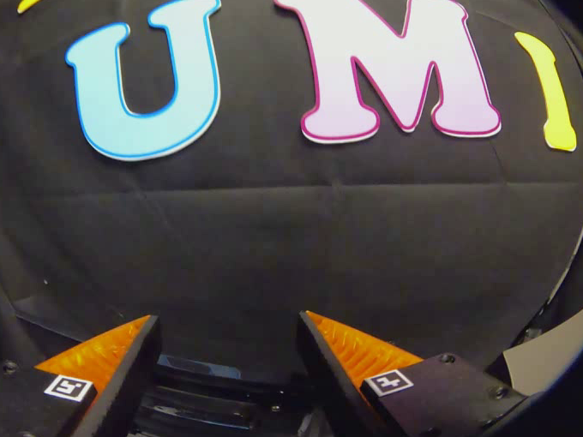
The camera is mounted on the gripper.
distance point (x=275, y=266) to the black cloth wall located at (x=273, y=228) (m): 0.075
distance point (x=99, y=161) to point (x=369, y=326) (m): 0.614
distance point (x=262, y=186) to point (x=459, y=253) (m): 0.367
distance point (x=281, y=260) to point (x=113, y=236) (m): 0.324
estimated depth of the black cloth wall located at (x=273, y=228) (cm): 43.4
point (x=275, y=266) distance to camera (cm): 45.6
